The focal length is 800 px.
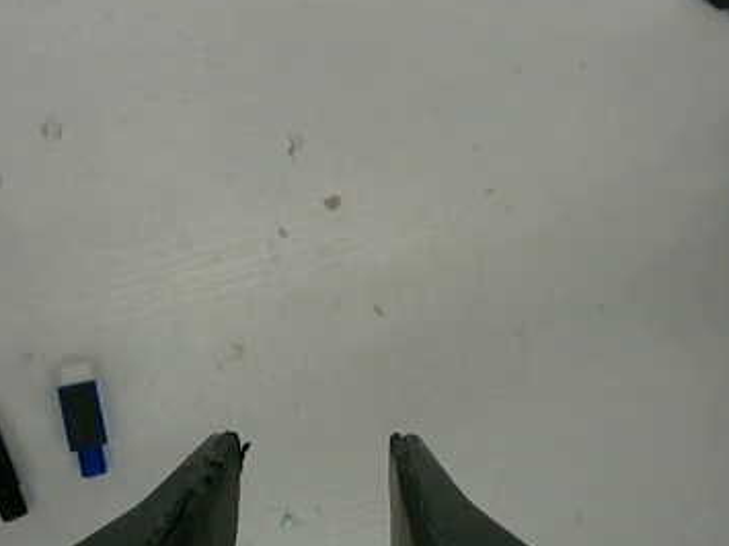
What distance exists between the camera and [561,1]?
0.368 metres

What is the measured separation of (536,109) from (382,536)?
0.196m

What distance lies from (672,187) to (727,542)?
171mm

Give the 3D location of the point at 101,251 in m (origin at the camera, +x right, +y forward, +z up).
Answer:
(-0.096, 0.293, 0.008)

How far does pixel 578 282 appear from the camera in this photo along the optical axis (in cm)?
35.7

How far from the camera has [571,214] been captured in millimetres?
360

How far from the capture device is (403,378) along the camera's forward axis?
0.326 meters

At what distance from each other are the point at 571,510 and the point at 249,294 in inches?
6.69

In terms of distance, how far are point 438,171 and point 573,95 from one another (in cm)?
7.8

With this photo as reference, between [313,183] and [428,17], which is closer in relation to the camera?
[313,183]

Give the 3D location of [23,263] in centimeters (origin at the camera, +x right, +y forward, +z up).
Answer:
(-12.1, 28.4, 0.3)

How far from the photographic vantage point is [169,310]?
29.9 cm

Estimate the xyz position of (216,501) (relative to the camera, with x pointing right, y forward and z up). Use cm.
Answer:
(-2.2, 11.6, -3.3)

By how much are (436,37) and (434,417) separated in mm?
161

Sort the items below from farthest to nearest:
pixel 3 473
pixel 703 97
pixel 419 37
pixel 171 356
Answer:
1. pixel 703 97
2. pixel 419 37
3. pixel 171 356
4. pixel 3 473

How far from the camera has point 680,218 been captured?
14.92 inches

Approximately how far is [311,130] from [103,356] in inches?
4.67

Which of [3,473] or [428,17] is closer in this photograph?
[3,473]

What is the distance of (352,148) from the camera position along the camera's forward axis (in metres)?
0.328

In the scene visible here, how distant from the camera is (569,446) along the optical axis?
1.144 feet

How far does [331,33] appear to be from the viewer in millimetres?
330

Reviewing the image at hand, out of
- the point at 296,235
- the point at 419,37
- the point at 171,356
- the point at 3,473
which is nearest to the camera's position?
the point at 3,473

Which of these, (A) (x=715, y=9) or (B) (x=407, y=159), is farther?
(A) (x=715, y=9)
